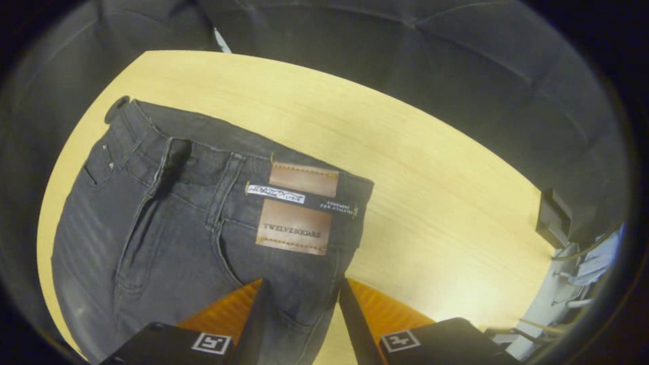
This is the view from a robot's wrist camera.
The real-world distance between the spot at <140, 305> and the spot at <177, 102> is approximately 23.2cm.
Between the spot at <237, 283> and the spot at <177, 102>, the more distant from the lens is the spot at <177, 102>.
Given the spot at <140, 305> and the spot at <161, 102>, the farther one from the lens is the spot at <161, 102>.
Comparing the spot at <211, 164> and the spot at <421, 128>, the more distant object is the spot at <421, 128>.
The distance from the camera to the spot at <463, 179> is 16.4cm.
